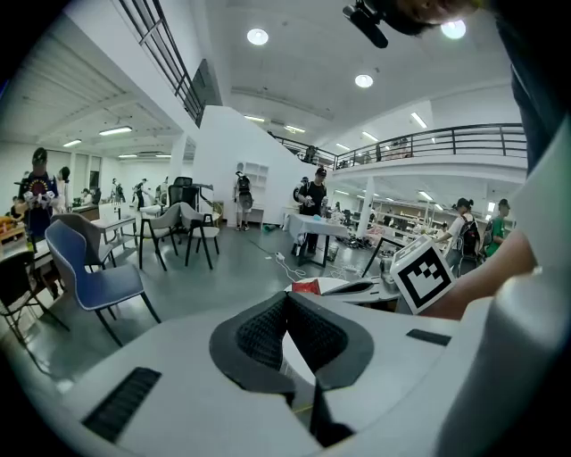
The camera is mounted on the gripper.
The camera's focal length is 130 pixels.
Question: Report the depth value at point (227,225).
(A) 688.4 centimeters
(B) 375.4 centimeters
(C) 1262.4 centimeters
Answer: B

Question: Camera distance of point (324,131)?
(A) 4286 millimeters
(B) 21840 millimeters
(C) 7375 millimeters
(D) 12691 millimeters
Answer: C

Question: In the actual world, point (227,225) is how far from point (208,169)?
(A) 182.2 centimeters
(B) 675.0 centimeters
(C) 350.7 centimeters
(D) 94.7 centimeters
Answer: A

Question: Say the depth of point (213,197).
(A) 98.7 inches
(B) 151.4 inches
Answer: B

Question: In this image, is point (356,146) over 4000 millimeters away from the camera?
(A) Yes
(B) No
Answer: A

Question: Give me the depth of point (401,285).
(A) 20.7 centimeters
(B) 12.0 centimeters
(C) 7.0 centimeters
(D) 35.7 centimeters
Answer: B

